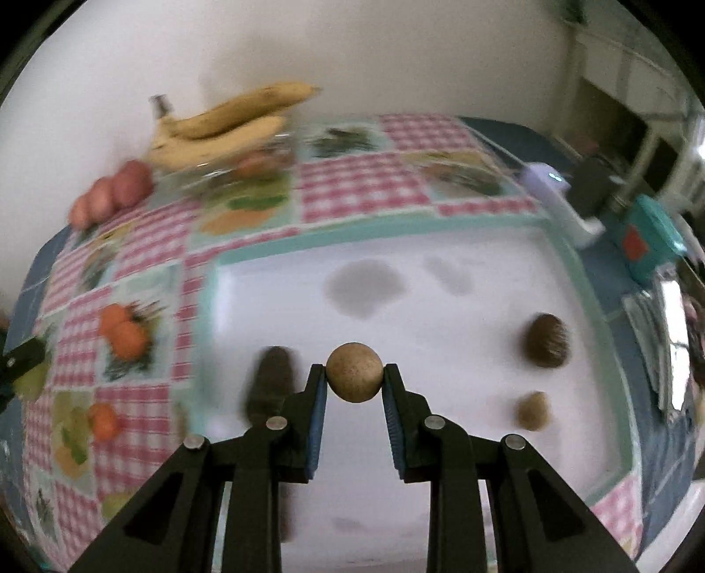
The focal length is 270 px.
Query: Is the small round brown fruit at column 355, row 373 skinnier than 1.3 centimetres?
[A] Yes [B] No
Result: B
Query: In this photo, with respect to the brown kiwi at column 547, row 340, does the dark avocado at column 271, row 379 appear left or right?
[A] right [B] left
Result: B
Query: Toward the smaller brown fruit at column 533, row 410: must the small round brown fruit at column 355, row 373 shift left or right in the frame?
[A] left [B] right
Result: B
